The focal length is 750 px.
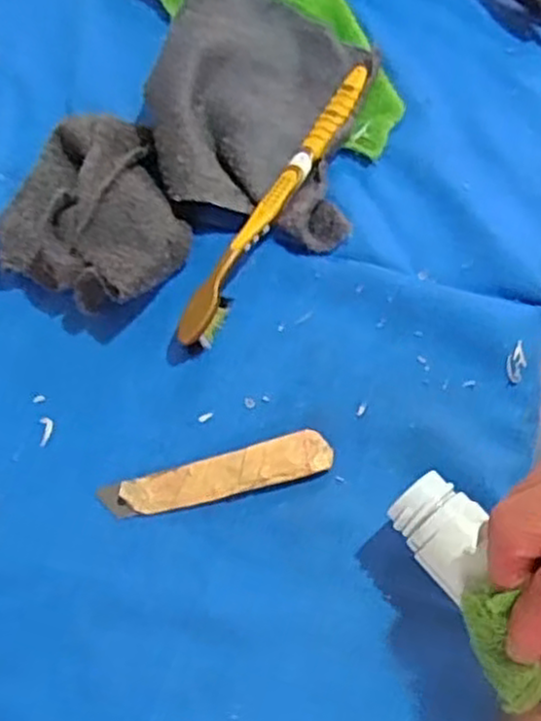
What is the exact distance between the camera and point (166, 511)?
1.155ft

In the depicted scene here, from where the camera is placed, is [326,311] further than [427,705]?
Yes

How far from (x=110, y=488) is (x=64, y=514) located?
0.079 feet

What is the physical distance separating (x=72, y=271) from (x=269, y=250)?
3.86 inches

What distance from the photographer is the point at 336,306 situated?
1.295 feet

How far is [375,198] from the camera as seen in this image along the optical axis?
0.425 metres

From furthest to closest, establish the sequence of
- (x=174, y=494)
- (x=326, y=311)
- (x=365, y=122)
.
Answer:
(x=365, y=122), (x=326, y=311), (x=174, y=494)

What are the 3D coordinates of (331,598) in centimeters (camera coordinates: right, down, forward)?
(2.7, 10.7, 32.1)

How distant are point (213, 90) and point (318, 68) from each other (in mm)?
62

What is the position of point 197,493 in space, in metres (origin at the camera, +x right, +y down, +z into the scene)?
(-0.034, 0.064, 0.354)

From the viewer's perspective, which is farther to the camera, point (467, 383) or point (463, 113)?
point (463, 113)

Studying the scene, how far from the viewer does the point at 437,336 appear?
0.379 metres

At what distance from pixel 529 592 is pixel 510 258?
19.7cm

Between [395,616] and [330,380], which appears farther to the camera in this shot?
[330,380]

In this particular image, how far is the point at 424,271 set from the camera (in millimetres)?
397

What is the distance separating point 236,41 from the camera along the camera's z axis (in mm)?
454

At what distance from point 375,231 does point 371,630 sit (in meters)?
0.209

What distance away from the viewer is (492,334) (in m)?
0.375

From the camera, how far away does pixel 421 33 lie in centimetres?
47.8

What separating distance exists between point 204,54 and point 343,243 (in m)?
0.124

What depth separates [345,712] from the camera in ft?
0.976

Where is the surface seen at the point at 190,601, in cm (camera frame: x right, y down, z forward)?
(-3.6, 10.9, 33.0)

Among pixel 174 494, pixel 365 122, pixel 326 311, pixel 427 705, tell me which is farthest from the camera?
pixel 365 122
